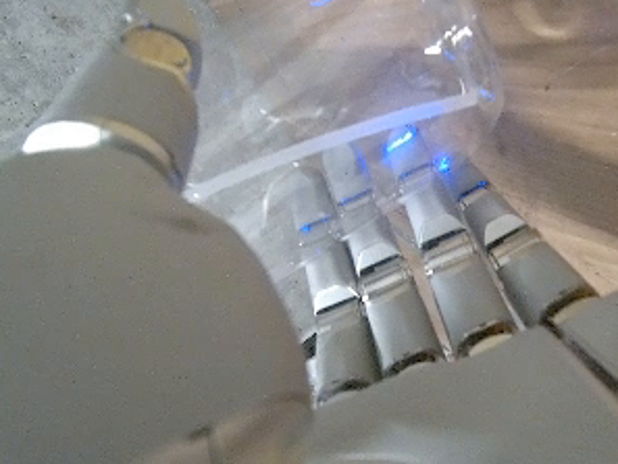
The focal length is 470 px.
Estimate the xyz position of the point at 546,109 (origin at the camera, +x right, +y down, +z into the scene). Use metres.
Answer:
(0.090, -0.043, 0.164)

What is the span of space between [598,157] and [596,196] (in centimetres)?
1.9

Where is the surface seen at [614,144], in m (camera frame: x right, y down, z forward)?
(0.102, -0.027, 0.140)

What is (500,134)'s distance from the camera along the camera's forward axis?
20.4 cm

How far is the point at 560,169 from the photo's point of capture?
0.175 meters

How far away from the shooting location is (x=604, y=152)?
14.7cm

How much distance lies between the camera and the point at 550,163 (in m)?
0.180

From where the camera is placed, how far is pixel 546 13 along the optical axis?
5.48 inches

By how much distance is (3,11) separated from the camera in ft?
2.464

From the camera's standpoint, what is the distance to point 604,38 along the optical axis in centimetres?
12.2

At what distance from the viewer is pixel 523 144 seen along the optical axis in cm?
19.1

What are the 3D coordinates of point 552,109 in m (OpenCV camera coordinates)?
(0.090, -0.042, 0.160)

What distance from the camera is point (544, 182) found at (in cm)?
19.2
